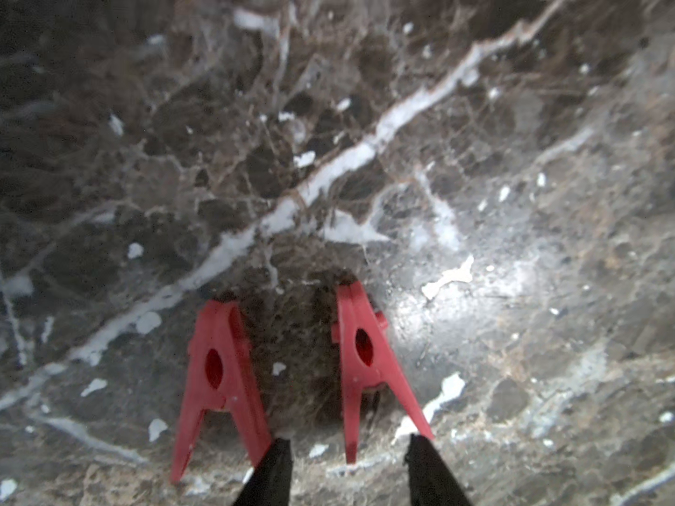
Distance from the claw tips to the red clothespin seen at (370, 367) is estimated at 3 centimeters.
